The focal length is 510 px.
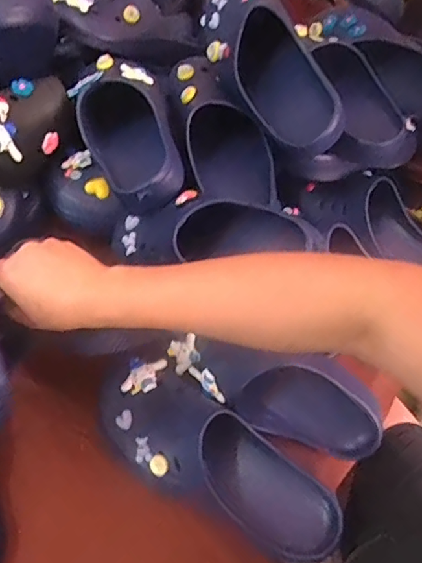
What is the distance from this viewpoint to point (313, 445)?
0.572 m

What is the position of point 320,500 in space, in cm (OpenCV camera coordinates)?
(11.4, 22.8, 53.0)

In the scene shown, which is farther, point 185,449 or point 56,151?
point 56,151

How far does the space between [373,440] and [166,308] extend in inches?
11.77

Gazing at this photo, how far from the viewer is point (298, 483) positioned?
540mm

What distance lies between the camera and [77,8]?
76.8 cm

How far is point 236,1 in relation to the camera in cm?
63.8

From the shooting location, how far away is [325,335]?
1.237 feet

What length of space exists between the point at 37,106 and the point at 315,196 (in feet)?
1.310

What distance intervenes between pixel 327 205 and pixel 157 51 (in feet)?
1.237

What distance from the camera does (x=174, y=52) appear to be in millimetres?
834

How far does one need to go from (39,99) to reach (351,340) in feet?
1.617

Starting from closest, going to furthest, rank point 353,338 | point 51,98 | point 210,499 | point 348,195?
1. point 353,338
2. point 210,499
3. point 51,98
4. point 348,195

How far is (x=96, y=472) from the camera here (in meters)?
0.592

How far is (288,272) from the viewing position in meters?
0.382

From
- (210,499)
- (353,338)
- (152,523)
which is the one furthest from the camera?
(152,523)

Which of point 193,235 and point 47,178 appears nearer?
point 193,235

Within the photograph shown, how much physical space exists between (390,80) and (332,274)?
0.516 m

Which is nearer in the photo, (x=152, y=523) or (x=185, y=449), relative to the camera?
(x=185, y=449)

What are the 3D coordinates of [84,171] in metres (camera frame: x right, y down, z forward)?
(-0.173, -0.150, 0.687)

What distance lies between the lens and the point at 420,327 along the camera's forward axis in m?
0.337

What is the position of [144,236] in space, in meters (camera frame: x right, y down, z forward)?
(-0.081, -0.054, 0.609)

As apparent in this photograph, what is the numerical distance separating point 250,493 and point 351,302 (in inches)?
11.10
